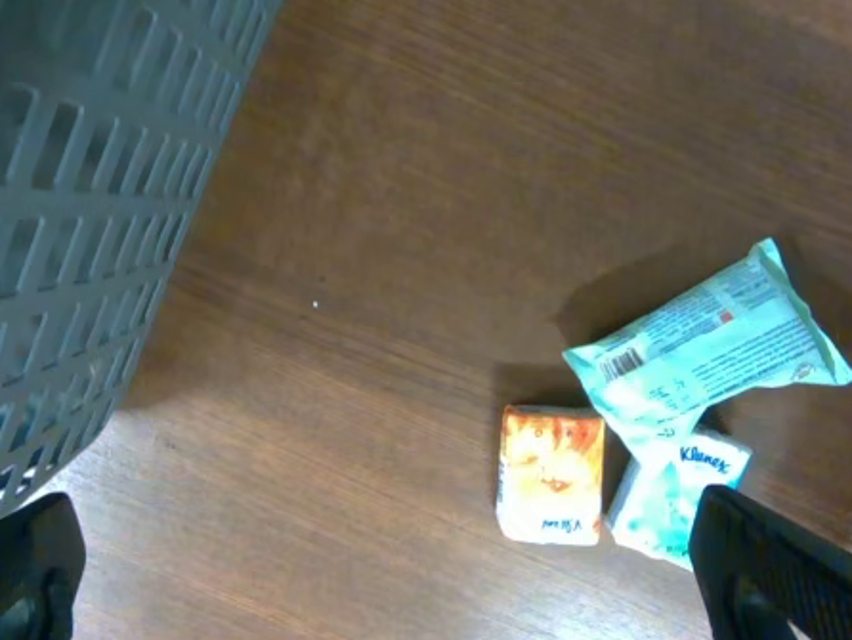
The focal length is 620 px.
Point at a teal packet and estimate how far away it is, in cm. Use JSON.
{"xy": [730, 341], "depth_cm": 32.0}
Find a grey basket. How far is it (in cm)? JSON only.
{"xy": [10, 92], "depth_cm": 16.0}
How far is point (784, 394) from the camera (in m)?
0.353
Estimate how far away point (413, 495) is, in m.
0.380
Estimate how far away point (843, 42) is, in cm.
33.3
